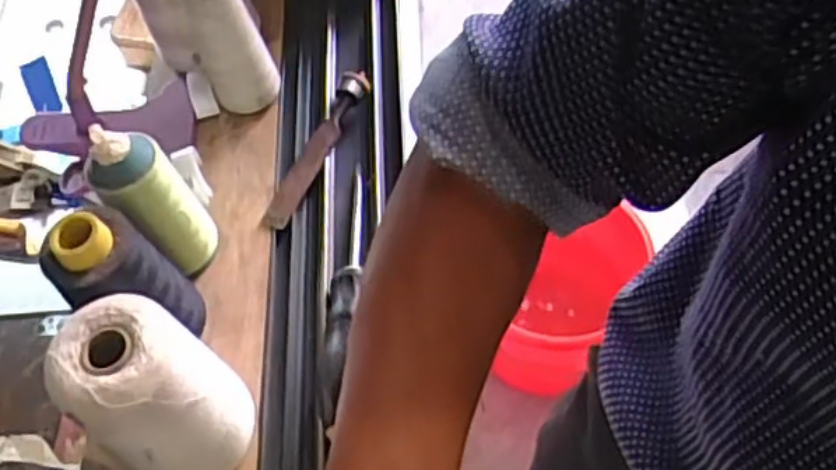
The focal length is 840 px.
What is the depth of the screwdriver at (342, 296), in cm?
48.7
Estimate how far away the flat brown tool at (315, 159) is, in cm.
55.4
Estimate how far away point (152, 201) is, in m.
0.46
